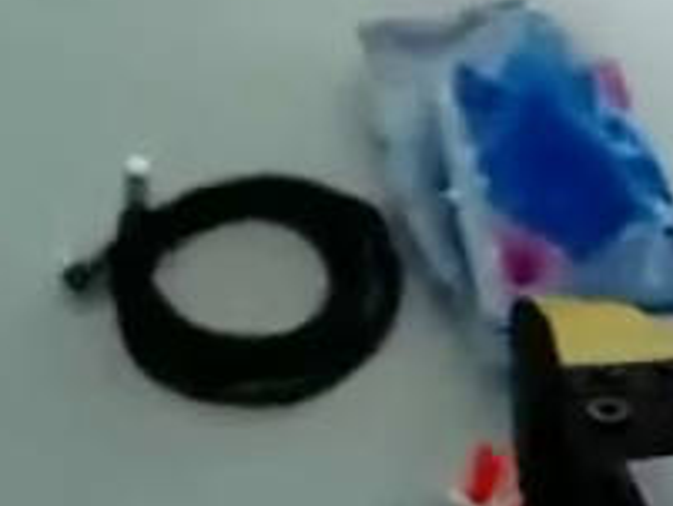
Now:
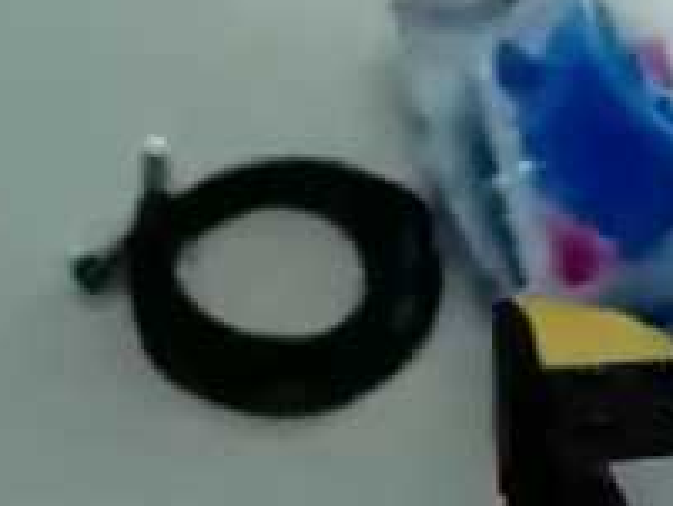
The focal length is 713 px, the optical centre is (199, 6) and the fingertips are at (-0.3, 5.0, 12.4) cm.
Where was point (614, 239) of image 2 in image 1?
[562, 247]
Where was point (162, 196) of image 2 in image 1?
[143, 210]
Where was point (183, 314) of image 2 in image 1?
[163, 318]
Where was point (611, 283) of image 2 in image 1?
[557, 287]
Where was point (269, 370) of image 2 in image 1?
[240, 368]
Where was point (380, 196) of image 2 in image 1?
[343, 209]
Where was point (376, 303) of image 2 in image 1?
[339, 306]
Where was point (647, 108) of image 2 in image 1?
[595, 128]
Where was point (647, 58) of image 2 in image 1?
[603, 78]
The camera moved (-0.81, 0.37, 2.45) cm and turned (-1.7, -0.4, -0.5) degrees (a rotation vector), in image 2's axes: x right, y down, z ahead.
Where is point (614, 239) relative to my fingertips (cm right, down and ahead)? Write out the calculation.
Match in image 1: (562, 247)
Lens distortion: too large to triangulate
Depth ≈ 20.4 cm
Right of the camera ≈ 14.1 cm
Down from the camera ≈ 7.9 cm
From the fingertips = (right, down, depth) - fingertips = (14.1, 7.9, 20.4) - (-0.3, 5.0, 12.4) = (14.4, 2.9, 8.0) cm
Is that point where the fingertips would close? no
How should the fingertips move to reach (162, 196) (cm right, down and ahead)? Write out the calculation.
Match in image 1: (143, 210)
Lens distortion: too large to triangulate
Depth ≈ 25.7 cm
Right of the camera ≈ -1.4 cm
Down from the camera ≈ 7.0 cm
From the fingertips = (right, down, depth) - fingertips = (-1.4, 7.0, 25.7) - (-0.3, 5.0, 12.4) = (-1.1, 2.0, 13.3) cm
Is that point where the fingertips would close? no
